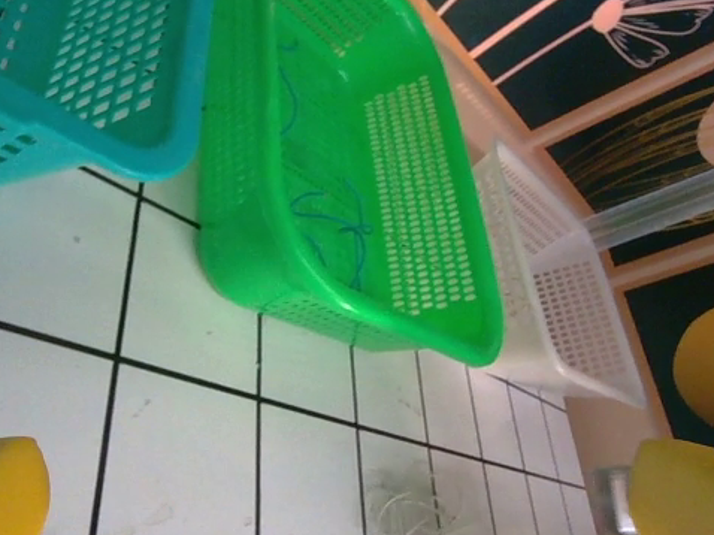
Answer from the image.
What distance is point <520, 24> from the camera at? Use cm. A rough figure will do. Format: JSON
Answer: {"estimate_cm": 62}
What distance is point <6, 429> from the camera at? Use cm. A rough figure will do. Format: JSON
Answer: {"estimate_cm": 24}
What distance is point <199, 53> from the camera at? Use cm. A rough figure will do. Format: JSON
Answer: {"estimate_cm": 26}
